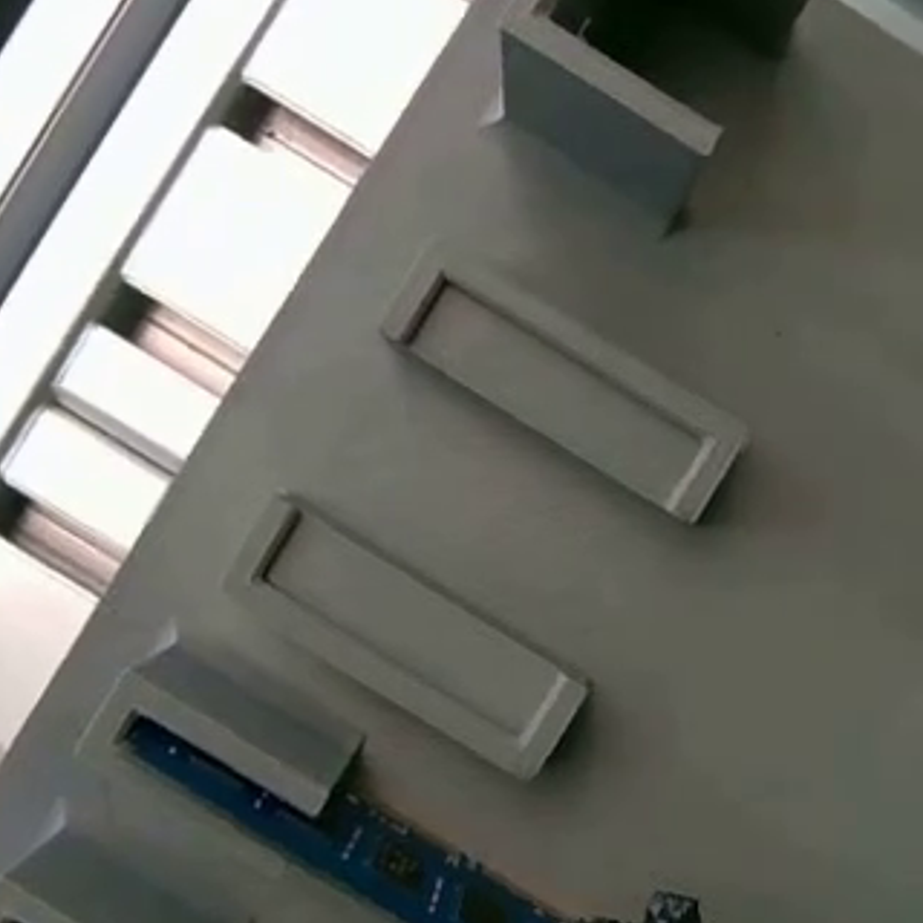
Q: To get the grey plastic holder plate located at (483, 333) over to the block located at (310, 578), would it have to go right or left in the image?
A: left
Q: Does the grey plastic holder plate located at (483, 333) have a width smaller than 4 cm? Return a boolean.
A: true
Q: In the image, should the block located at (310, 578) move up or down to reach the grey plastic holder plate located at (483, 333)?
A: up
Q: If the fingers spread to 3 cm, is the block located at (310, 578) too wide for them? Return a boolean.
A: false
